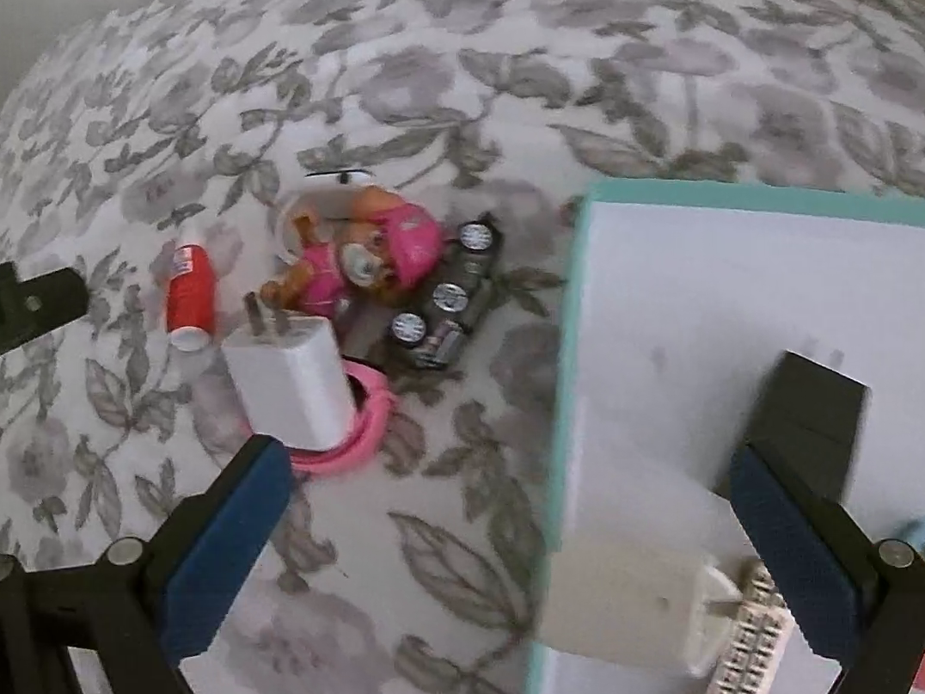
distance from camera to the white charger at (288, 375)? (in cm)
16.5 centimetres.
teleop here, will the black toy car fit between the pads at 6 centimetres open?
Yes.
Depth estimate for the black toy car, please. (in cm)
19.0 centimetres.
